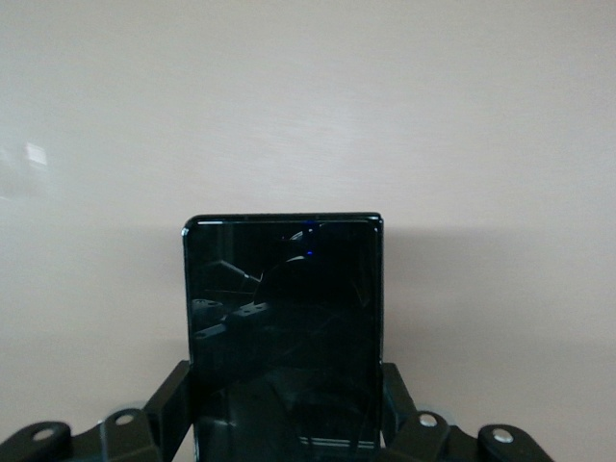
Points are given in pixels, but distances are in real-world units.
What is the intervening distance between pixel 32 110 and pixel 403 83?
207 millimetres

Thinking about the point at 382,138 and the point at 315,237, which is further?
the point at 382,138

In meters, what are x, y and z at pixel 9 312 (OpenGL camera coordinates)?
(-0.179, -0.046, -0.219)

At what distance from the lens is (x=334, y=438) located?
0.13 metres

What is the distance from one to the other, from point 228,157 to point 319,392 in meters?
0.13

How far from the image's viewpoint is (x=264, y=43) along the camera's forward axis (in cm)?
20.0

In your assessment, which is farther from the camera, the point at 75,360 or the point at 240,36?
the point at 75,360

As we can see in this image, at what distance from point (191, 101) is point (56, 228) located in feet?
0.35

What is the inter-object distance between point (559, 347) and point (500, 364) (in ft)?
0.11

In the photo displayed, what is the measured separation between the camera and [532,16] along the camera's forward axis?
0.20 meters

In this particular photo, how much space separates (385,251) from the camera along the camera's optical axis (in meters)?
0.21

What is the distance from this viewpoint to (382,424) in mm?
137

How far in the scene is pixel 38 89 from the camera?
20.7cm

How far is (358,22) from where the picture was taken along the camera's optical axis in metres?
0.20

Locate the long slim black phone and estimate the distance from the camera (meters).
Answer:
[283,326], 0.130 meters

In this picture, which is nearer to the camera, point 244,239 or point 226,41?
point 244,239

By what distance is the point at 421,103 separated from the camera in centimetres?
20.1

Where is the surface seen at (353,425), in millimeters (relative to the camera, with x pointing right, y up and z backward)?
(15, -68, -133)
